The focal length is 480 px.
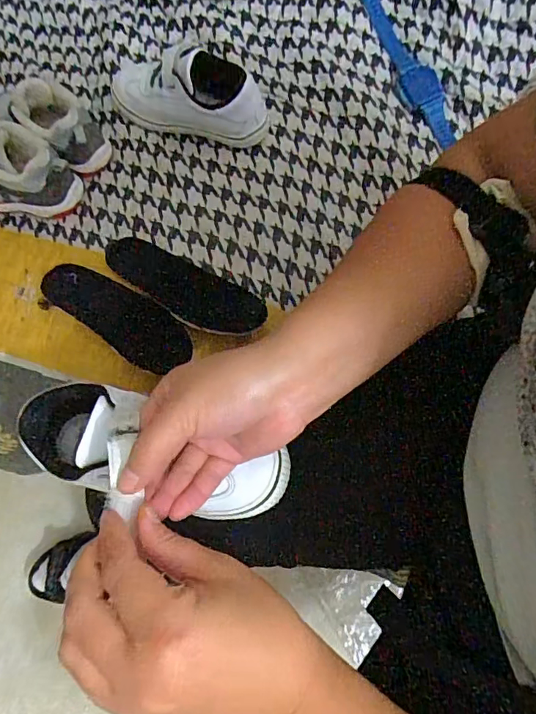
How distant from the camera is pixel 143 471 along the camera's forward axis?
0.25 meters

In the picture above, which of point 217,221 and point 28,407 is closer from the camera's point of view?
point 28,407

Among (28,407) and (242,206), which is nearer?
(28,407)

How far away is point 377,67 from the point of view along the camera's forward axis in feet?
1.89

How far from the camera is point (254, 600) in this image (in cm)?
22.2

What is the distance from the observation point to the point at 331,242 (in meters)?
0.53

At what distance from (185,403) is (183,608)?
0.10m

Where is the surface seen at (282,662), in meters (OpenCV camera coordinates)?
(0.007, 0.139, 0.215)

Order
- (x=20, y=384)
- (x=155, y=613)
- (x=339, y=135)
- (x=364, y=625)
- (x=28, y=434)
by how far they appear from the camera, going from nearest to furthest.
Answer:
(x=155, y=613) → (x=28, y=434) → (x=20, y=384) → (x=339, y=135) → (x=364, y=625)

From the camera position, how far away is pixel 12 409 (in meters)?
0.51

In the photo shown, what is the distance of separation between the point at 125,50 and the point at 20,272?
314 mm

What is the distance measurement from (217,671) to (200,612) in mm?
25

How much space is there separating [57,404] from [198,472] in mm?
119

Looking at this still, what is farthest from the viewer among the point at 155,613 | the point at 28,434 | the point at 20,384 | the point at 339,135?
the point at 339,135

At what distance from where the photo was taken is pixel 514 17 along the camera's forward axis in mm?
563

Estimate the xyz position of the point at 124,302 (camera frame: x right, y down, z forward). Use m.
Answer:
(-0.144, -0.054, 0.484)

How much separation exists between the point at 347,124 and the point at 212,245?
0.723 feet

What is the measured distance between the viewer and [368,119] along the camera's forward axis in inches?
21.68

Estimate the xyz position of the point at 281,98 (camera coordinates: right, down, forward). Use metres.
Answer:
(0.017, -0.307, 0.571)

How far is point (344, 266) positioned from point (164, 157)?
0.35m

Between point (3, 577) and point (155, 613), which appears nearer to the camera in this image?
point (155, 613)

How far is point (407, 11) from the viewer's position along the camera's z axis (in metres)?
0.58

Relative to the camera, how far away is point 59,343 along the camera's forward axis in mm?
486
